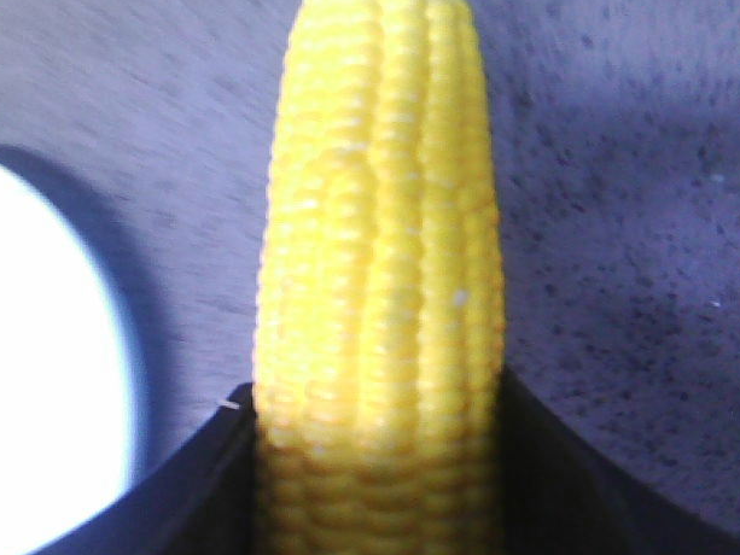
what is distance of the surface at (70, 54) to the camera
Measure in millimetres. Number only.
221
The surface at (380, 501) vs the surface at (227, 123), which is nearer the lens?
surface at (380, 501)
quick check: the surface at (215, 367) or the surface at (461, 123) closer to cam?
surface at (461, 123)
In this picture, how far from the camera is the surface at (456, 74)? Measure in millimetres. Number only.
107
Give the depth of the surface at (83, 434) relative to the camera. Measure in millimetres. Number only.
201
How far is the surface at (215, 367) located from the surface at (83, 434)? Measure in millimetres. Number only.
50
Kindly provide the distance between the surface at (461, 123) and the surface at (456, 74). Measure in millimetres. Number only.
10
